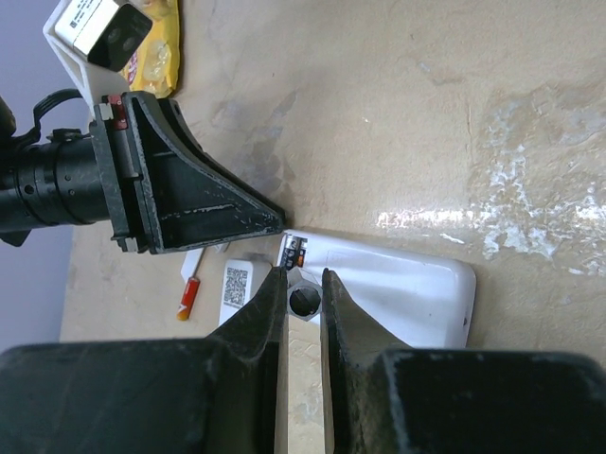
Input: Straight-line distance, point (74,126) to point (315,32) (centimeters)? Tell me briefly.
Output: It comes to 61.1 centimetres.
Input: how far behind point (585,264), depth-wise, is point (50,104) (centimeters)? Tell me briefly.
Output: Point (50,104) is 6.5 centimetres farther back.
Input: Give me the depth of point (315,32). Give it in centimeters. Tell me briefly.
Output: That's 27.6 centimetres.
